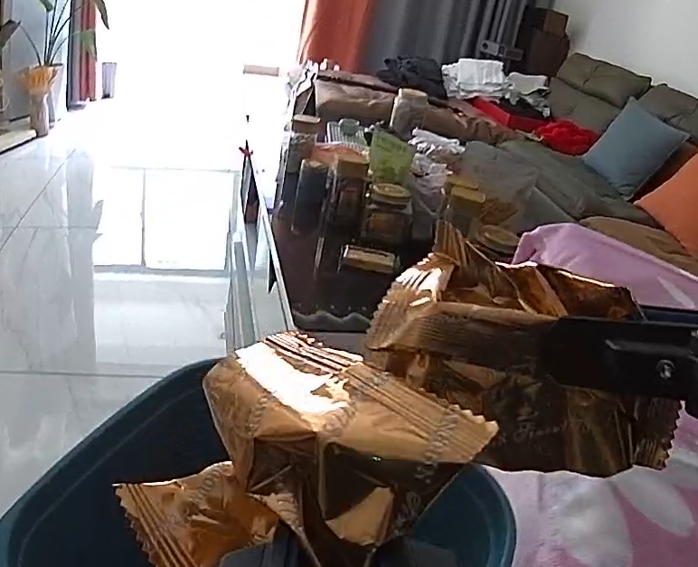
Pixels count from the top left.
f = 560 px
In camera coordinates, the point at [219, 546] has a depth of 0.119m.
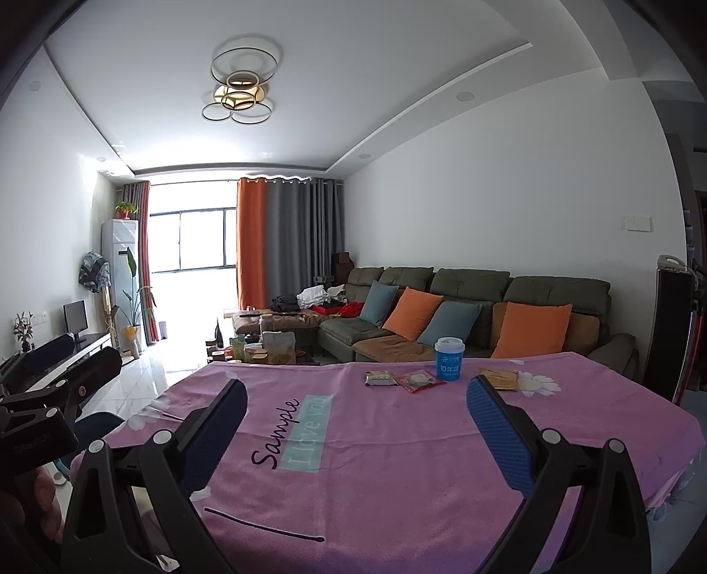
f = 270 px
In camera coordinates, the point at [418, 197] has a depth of 2.447m.
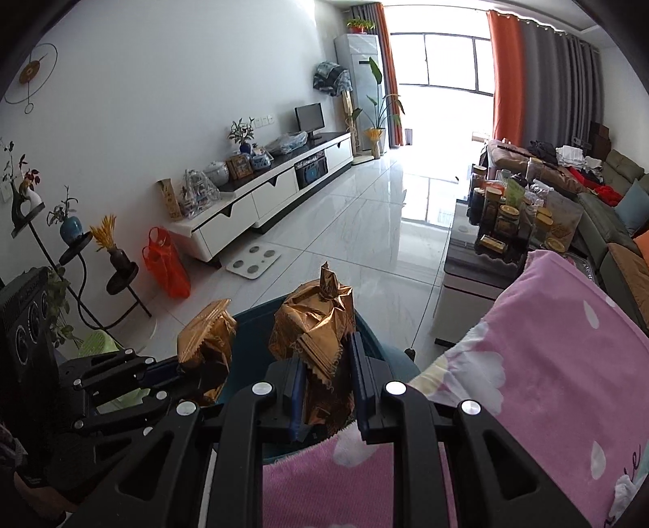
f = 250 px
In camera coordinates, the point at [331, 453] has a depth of 0.133m.
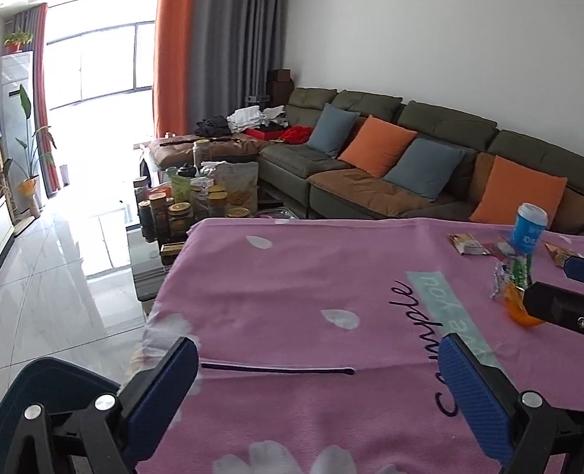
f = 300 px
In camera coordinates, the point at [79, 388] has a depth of 0.243m.
